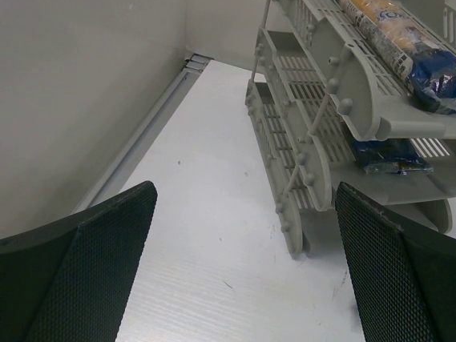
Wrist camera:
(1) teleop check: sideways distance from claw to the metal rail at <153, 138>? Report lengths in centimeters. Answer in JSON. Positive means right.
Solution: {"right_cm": -16.2}
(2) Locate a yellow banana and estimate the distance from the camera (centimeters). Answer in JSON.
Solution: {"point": null, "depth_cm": null}
